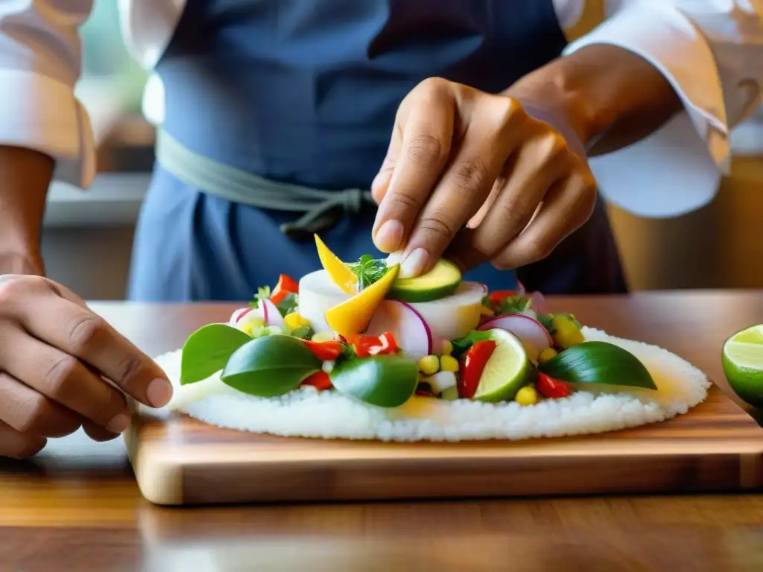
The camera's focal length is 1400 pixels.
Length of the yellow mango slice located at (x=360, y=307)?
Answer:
5.0cm
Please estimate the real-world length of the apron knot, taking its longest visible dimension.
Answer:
7.1cm
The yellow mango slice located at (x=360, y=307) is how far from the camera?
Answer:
77.6cm
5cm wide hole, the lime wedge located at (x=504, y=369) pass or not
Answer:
yes
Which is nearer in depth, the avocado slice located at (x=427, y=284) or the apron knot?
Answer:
the avocado slice
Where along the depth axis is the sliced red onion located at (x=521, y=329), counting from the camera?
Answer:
80.3cm
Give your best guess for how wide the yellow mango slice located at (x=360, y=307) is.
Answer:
1.7cm
